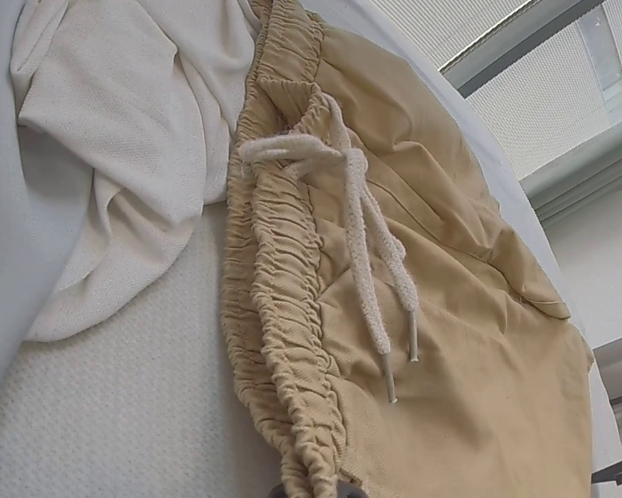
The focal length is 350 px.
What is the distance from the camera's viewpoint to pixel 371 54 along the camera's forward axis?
0.187 m

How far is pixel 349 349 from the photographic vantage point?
114 mm

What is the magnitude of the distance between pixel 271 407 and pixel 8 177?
0.086m

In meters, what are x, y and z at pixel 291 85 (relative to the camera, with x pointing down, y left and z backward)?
(-0.072, 0.008, -0.151)

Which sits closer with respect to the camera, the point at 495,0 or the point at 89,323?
the point at 89,323

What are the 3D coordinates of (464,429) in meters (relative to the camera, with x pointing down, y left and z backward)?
(0.081, -0.072, -0.142)

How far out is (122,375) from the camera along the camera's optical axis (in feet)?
0.261

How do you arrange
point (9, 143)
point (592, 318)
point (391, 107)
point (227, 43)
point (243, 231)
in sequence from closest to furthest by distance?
point (9, 143) < point (243, 231) < point (227, 43) < point (391, 107) < point (592, 318)

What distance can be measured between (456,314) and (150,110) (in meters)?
0.210

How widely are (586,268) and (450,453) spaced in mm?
2097

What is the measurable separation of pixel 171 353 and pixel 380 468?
0.246ft

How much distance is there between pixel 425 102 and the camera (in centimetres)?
22.0

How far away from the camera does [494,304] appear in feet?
0.828

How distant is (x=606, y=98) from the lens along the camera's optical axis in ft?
4.308

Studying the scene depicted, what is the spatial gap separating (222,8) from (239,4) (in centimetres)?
2.0

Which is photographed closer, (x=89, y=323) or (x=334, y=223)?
(x=89, y=323)

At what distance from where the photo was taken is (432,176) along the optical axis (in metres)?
0.220

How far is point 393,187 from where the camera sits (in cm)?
20.6

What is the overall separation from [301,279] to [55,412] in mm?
79

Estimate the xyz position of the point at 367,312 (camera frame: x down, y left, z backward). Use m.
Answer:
(0.023, -0.021, -0.127)

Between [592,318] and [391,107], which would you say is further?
[592,318]

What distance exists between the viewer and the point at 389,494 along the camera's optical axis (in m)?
0.098

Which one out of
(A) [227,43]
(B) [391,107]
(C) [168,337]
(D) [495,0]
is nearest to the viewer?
(C) [168,337]
